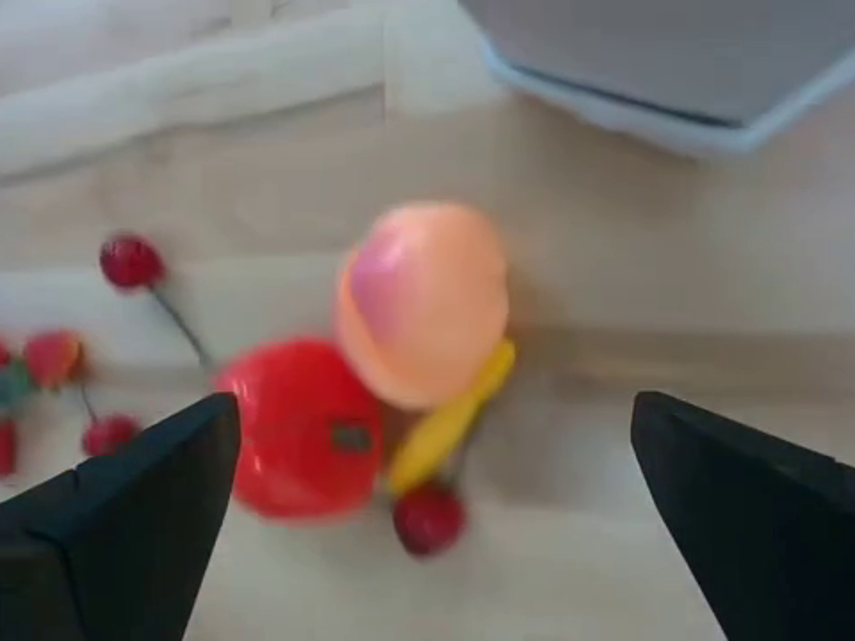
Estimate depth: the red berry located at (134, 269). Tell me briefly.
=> 0.235 m.
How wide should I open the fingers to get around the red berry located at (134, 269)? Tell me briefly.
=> Roughly 0.023 m.
